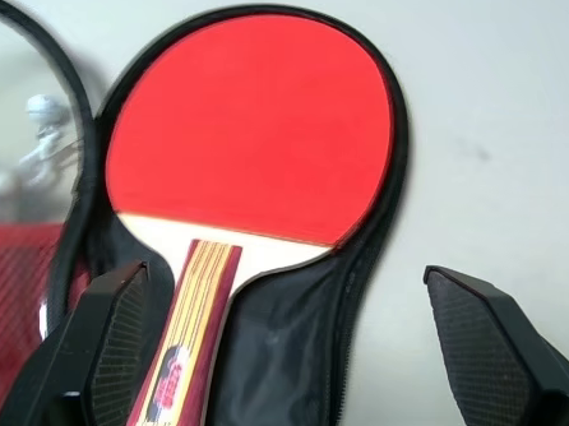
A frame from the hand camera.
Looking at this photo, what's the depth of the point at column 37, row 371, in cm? 8.5
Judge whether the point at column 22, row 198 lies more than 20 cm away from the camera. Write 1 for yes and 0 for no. 1
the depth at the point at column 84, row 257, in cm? 25.4
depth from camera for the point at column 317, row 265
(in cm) 23.4
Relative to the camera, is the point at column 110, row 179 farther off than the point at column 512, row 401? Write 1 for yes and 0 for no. 1
